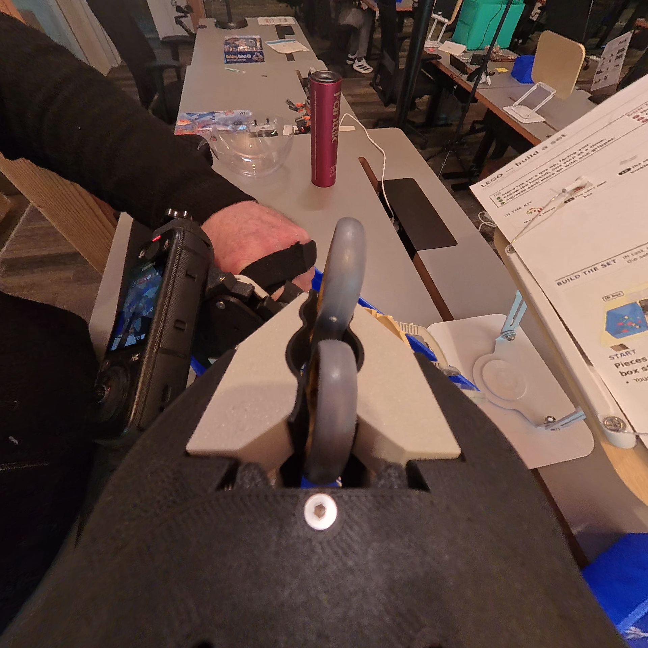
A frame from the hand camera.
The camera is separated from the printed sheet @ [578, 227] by 27.0cm.
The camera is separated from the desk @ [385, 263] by 53.5cm.
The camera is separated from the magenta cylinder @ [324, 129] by 56.3cm.
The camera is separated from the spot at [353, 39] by 374.9cm.
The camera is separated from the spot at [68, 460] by 27.3cm.
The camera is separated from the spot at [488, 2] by 216.1cm.
